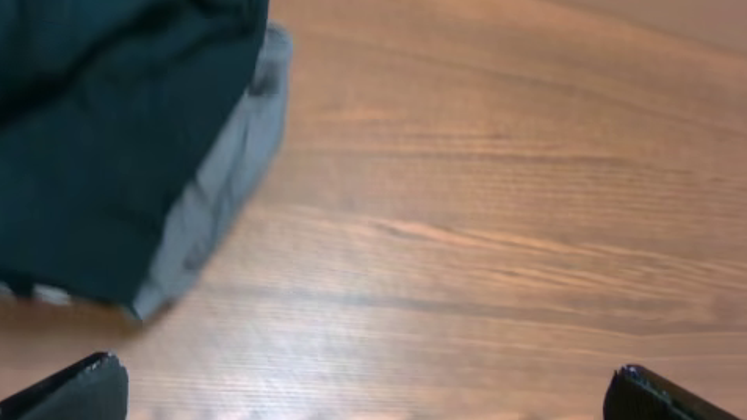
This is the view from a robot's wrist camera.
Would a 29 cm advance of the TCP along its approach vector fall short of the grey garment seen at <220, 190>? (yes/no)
No
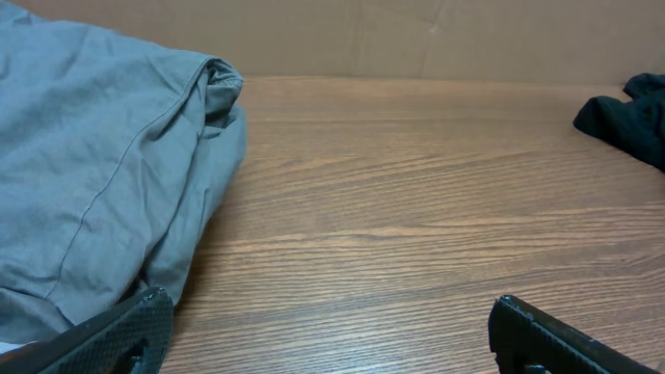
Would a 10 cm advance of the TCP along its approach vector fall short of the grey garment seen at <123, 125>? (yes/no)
Yes
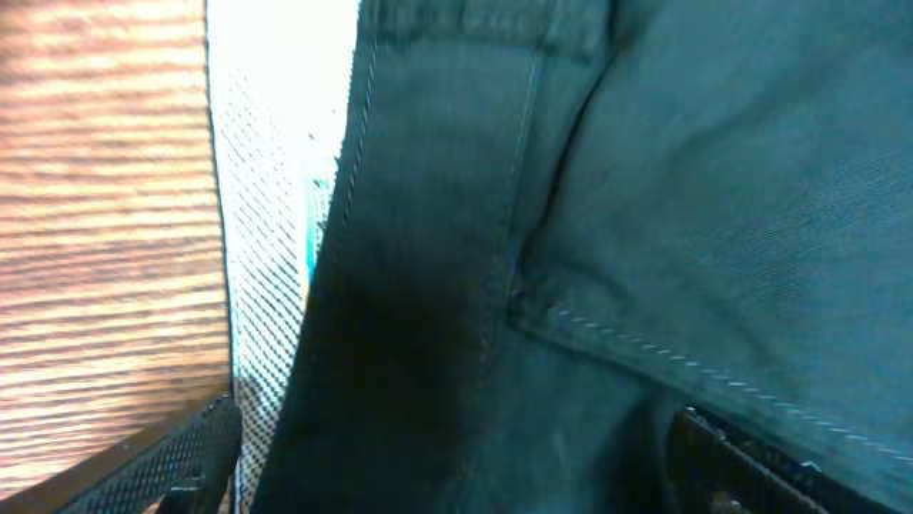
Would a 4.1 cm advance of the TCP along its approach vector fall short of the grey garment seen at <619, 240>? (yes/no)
No
